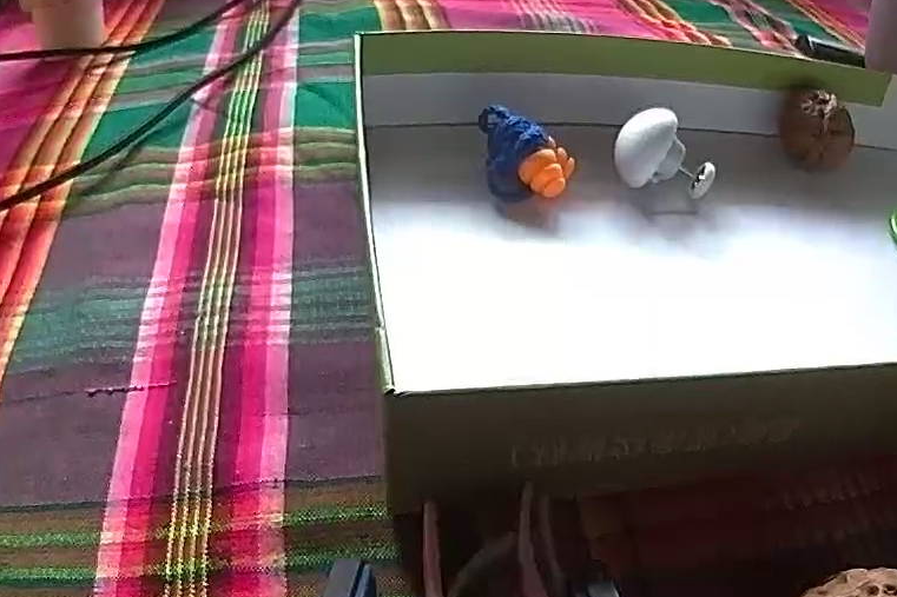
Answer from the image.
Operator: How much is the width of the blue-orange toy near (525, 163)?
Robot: 0.021 m
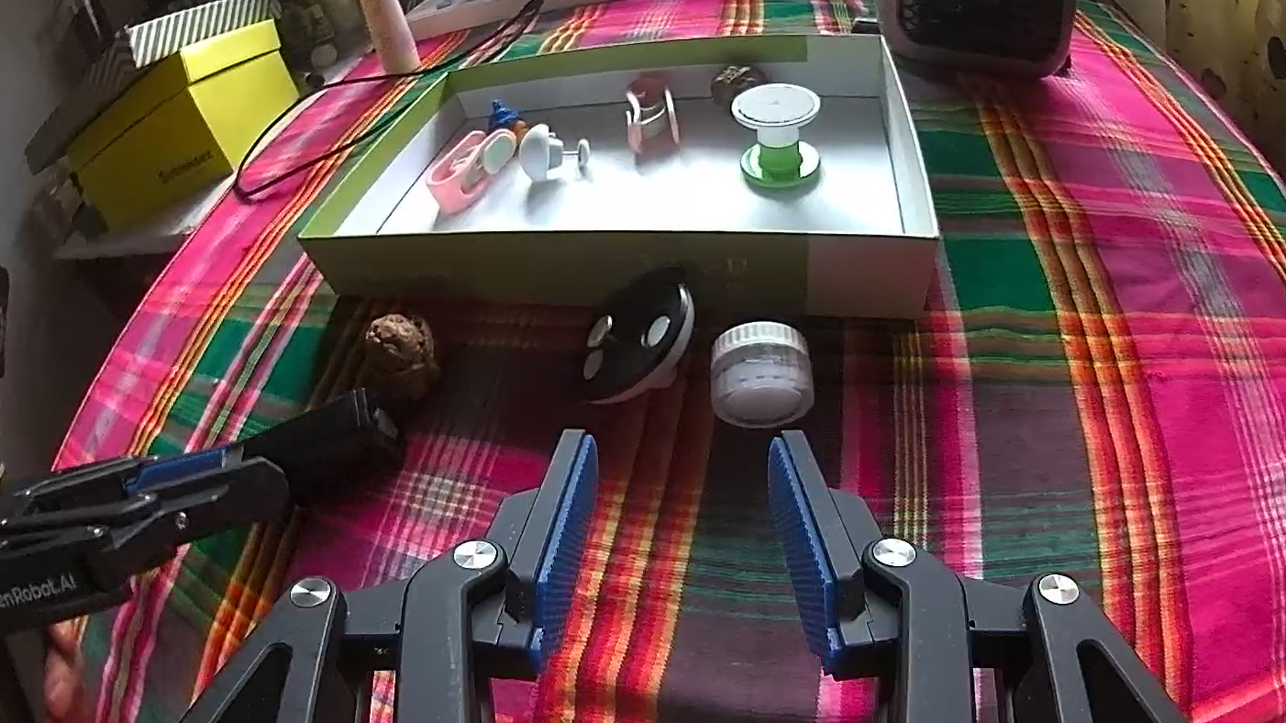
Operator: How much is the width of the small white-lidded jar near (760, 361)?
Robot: 0.026 m
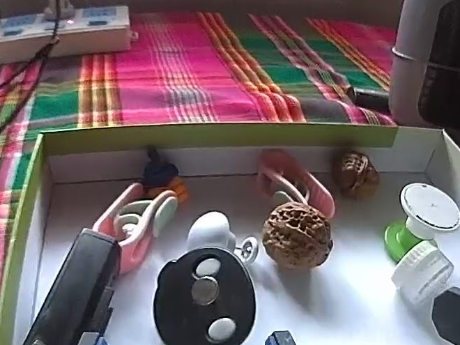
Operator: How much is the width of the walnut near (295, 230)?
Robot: 0.030 m
